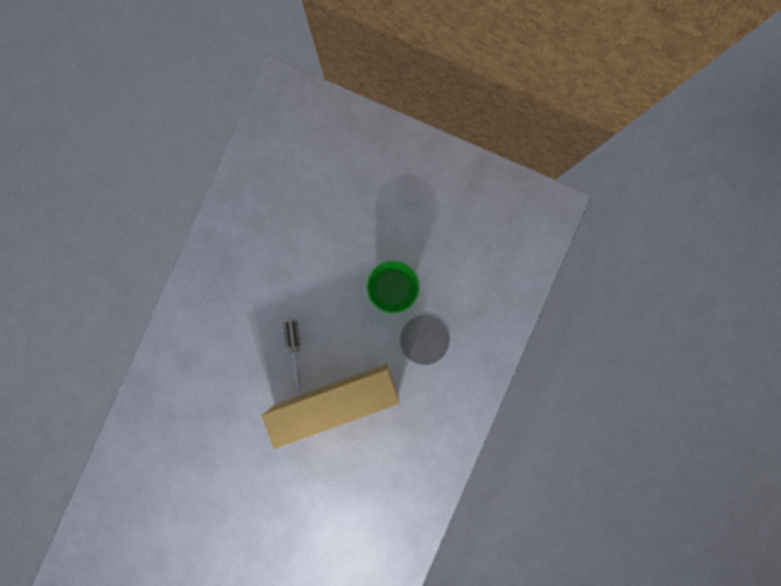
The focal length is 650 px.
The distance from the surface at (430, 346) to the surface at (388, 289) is 12.6 centimeters.
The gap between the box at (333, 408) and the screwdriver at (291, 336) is 1.3 centimeters.
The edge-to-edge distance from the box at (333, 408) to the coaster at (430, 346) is 3.4 centimeters.
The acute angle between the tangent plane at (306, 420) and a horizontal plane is 0 degrees.
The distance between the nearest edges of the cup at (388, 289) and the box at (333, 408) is 9.1 centimeters.
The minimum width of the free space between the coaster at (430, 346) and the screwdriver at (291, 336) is 17.9 centimeters.
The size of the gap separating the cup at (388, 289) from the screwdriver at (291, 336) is 14.6 centimeters.
